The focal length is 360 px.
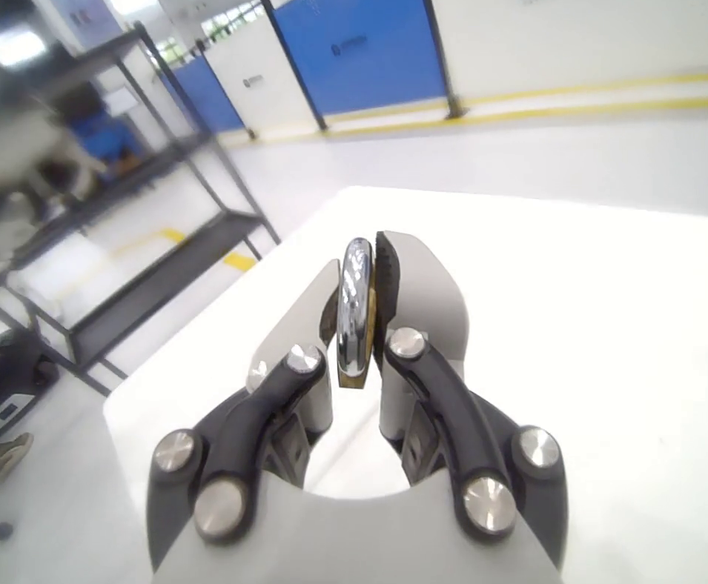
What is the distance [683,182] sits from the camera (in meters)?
1.14

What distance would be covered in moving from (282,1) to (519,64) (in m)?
1.85

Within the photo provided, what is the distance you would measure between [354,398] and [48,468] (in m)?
1.55

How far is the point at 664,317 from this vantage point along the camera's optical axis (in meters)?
0.29

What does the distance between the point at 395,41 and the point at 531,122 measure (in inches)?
43.76

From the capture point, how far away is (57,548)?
1.04 metres

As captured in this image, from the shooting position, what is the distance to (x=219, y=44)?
121.48 inches

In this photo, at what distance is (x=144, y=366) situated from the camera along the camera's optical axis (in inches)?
22.58

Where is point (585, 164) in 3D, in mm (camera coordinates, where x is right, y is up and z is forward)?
(998, 546, 1432)

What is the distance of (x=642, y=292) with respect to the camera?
31.5 cm

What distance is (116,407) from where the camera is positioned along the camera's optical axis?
0.53m

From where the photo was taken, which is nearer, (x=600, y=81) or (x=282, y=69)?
(x=600, y=81)

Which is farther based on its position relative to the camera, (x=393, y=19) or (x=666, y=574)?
(x=393, y=19)

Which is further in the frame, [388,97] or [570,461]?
[388,97]

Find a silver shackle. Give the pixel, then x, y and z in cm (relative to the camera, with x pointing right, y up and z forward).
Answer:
(353,311), at (0.0, -0.5, 9.9)

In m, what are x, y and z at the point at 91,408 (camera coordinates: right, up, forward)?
(-1.046, -0.465, 1.445)

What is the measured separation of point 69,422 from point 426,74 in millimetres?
2735

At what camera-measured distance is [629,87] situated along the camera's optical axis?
63.43 inches
